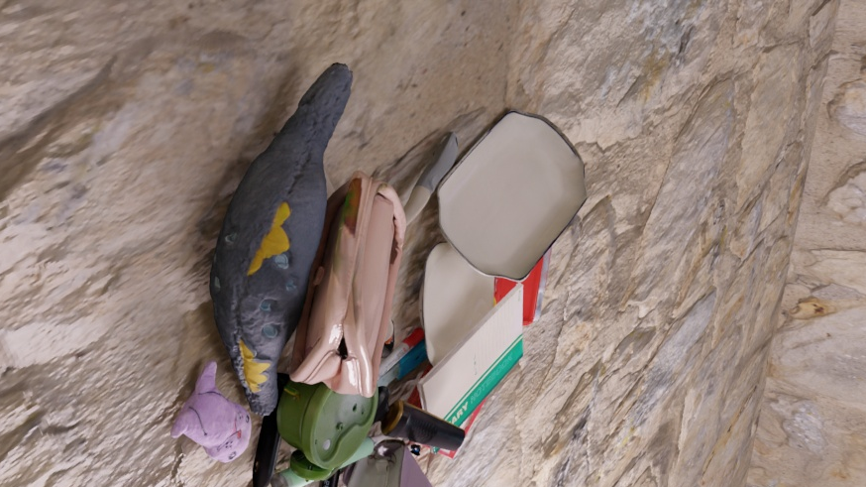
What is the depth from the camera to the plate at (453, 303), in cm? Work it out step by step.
Edges: (440, 243), (440, 360)
True span across the view ~ 15.2 cm
Apparent span = 360 - 243 = 117 px
Focal length ~ 910 px
Distance = focal length * true span / apparent span = 910 * 15.2 / 117 = 118.2 cm
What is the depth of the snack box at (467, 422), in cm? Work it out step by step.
Edges: (412, 388), (474, 425)
True span across the view ~ 9.8 cm
Apparent span = sqrt((474 - 412)**2 + (425 - 388)**2) = 72 px
Distance = focal length * true span / apparent span = 910 * 9.8 / 72 = 123.9 cm
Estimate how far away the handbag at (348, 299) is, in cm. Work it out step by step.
Edges: (383, 183), (332, 390)
True span across the view ~ 19.4 cm
Apparent span = sqrt((383 - 332)**2 + (390 - 183)**2) = 213 px
Distance = focal length * true span / apparent span = 910 * 19.4 / 213 = 82.9 cm
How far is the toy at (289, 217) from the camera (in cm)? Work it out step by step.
Edges: (343, 63), (253, 413)
True span across the view ~ 33.7 cm
Apparent span = sqrt((343 - 253)**2 + (413 - 63)**2) = 361 px
Distance = focal length * true span / apparent span = 910 * 33.7 / 361 = 85.0 cm
